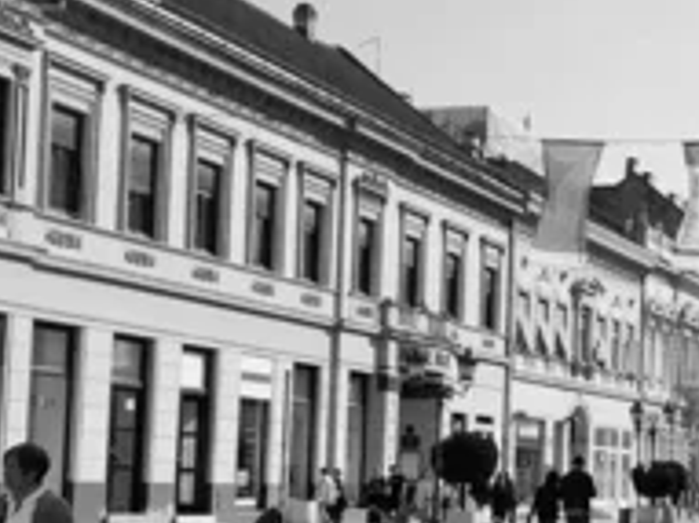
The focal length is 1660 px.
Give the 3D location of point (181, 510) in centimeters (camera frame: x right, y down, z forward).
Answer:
(-351, 529, 3615)

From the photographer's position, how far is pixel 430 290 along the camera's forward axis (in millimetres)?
46985

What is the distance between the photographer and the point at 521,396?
174 ft

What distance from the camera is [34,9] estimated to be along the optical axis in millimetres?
31554

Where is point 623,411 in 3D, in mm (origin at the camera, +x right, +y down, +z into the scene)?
(10464, 5745, 63049)

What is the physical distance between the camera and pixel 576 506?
25.4 meters

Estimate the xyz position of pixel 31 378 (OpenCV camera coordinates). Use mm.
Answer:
(-5698, 2162, 31636)

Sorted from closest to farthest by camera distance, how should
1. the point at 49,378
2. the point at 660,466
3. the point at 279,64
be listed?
the point at 49,378 < the point at 279,64 < the point at 660,466

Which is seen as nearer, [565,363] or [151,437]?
[151,437]

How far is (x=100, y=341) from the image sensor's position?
33.4m

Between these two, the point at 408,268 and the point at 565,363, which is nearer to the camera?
the point at 408,268

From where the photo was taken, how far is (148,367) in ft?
115

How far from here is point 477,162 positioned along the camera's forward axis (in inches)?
1965

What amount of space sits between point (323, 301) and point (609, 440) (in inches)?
907

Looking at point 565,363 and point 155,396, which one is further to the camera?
point 565,363

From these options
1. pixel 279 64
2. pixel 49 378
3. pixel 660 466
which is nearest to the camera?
pixel 49 378

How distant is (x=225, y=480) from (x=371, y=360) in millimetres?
7600

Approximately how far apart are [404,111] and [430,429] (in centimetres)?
973

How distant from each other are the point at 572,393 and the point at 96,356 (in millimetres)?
27432

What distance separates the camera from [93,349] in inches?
1306

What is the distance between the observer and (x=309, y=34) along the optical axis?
5029 cm

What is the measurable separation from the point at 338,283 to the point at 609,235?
2151 cm

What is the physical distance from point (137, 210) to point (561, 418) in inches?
974
